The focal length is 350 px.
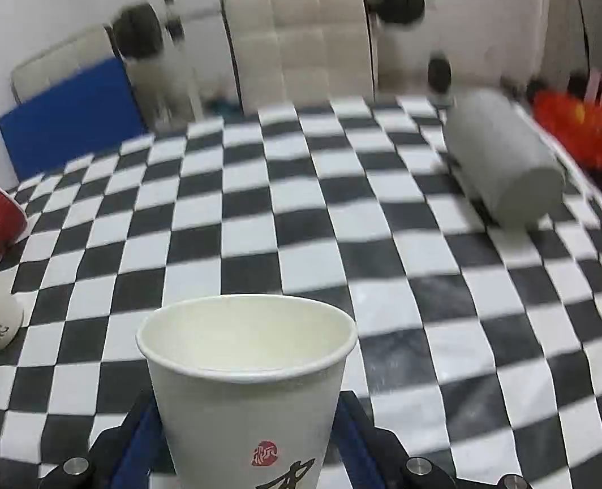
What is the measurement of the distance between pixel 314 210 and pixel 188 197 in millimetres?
95

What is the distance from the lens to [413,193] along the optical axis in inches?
9.68

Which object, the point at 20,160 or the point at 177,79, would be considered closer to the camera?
the point at 20,160

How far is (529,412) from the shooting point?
14.0 centimetres

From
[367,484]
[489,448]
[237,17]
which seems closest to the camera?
[367,484]

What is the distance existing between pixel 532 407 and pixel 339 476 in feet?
0.36

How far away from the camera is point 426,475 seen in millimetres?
62

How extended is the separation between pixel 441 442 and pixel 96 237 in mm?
260

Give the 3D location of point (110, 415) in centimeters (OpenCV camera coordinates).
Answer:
(-9.7, 8.6, 14.3)

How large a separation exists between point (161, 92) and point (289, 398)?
2095 millimetres

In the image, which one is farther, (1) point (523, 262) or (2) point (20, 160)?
(2) point (20, 160)

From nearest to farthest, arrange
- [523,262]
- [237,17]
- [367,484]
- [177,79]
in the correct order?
1. [367,484]
2. [523,262]
3. [237,17]
4. [177,79]

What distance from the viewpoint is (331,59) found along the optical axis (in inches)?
34.67

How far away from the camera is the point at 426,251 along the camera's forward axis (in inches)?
8.26

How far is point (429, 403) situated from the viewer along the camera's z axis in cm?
14.8

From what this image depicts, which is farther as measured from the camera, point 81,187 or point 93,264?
point 81,187

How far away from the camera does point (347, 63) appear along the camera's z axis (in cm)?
88.8

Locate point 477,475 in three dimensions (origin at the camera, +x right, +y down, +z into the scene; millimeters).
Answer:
(89, 101, 122)

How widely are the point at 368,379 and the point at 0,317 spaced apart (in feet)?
0.78

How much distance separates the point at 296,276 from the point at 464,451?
5.17 inches

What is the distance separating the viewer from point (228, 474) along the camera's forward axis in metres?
0.08

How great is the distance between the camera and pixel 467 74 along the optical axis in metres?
2.12

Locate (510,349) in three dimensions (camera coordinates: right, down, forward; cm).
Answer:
(12.0, 5.2, 16.4)
